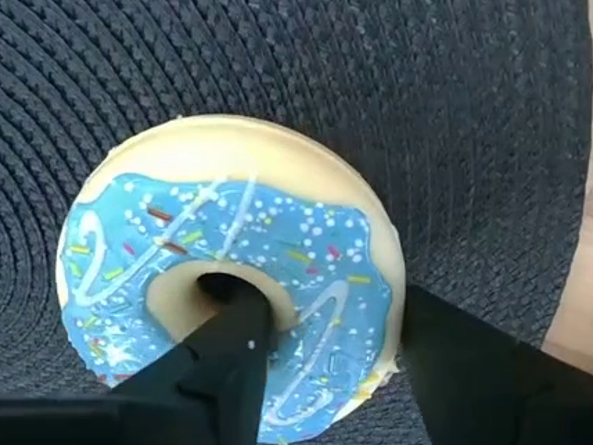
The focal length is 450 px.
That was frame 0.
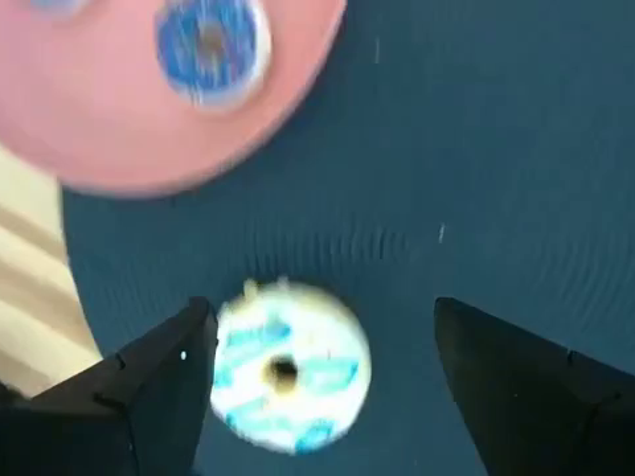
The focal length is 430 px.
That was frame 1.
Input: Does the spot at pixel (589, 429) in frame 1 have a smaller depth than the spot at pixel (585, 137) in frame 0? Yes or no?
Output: Yes
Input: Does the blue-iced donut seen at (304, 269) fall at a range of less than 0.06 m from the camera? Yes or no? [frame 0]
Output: No
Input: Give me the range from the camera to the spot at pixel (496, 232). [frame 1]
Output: 0.209 m
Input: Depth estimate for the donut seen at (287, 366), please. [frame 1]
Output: 0.208 m
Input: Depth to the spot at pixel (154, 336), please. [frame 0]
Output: 0.098 m
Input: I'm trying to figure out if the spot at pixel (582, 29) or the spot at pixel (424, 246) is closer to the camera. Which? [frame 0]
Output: The spot at pixel (582, 29)
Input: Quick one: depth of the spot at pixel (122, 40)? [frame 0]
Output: 0.105 m
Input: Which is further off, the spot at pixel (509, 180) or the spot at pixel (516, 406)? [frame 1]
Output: The spot at pixel (509, 180)
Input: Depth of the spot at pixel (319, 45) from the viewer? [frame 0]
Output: 0.101 m
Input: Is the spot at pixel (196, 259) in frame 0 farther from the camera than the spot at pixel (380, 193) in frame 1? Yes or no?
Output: No
